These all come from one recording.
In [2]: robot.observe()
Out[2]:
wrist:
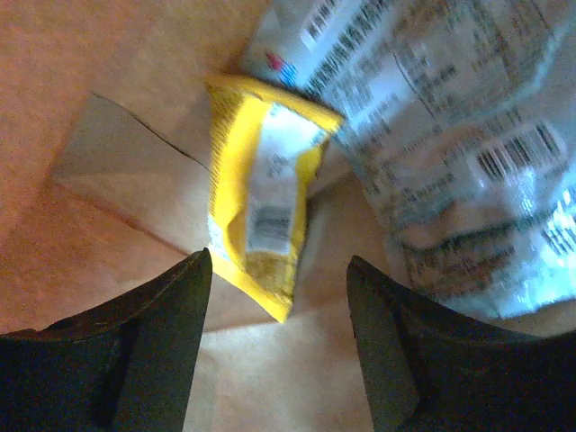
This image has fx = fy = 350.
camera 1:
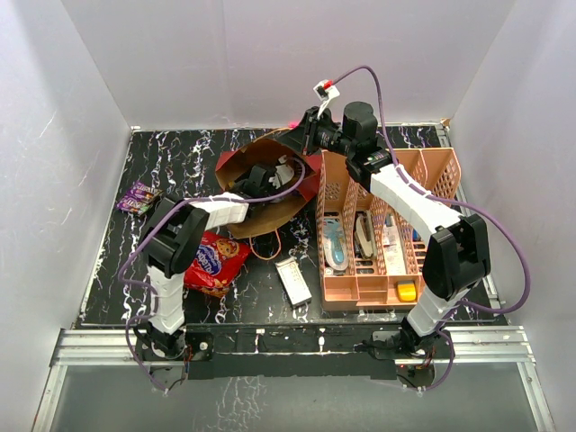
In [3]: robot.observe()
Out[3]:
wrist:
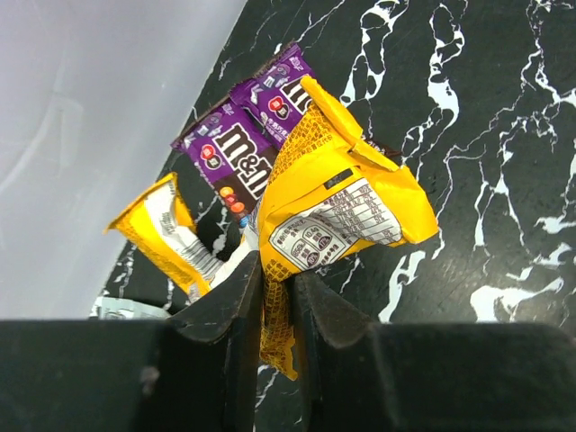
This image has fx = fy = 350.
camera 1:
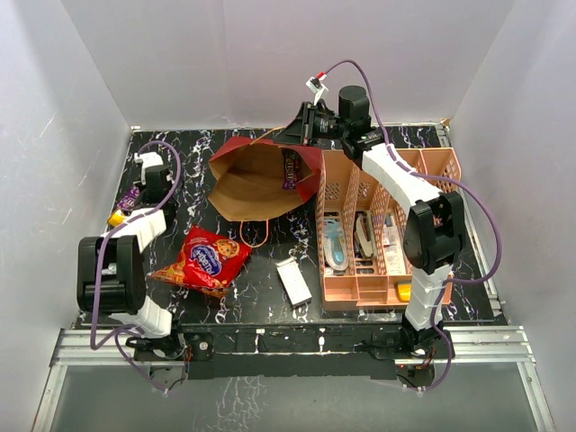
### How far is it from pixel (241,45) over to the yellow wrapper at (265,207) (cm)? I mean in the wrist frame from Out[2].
Approximately 6.9 centimetres

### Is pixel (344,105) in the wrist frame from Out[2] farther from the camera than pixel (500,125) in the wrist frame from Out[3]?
Nope

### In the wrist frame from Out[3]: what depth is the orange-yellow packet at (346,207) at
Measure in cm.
Approximately 10.8 centimetres

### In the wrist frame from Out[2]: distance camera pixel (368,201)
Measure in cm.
Approximately 14.0 centimetres

